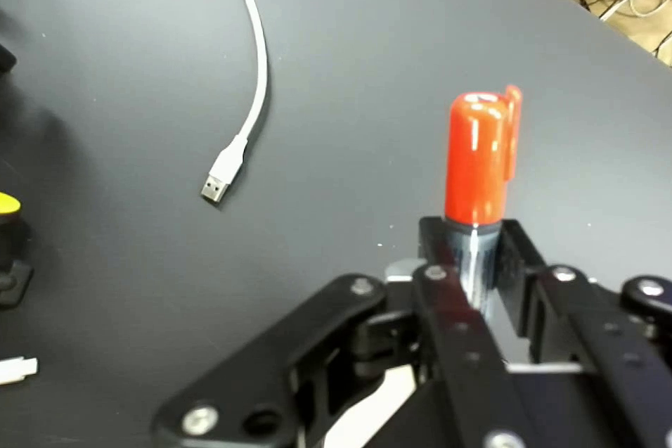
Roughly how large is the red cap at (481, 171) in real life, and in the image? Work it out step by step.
Physical size ~ 3.8 cm
Endpoints: (478, 224), (487, 93)
Size in the image = sqrt((487 - 478)**2 + (224 - 93)**2) = 131 px
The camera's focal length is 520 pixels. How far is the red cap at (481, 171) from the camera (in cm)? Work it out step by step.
Distance from the camera = focal length * physical size / size in the image = 520 * 3.8 / 131 = 15.1 cm
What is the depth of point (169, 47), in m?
0.32
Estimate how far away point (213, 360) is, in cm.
28.4
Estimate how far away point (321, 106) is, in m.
0.32
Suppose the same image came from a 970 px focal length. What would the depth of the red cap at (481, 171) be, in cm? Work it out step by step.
Distance from the camera = focal length * physical size / size in the image = 970 * 3.8 / 131 = 28.1 cm
